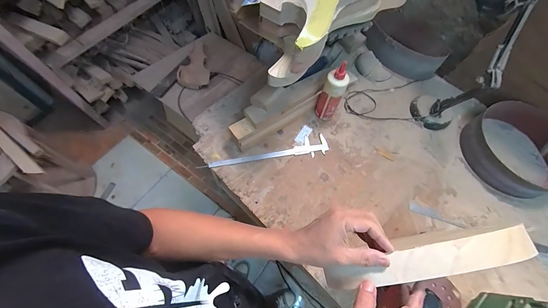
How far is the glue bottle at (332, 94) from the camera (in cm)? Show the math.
Edge pixels: (345, 60), (321, 119)
Physical span ≈ 20.1 cm
Span in pixels = √((345 − 321)² + (119 − 60)²) = 64 px
Focal length ≈ 250 px
Distance = focal length × physical span ÷ span in pixels = 250 × 20.1 ÷ 64 = 78.5 cm
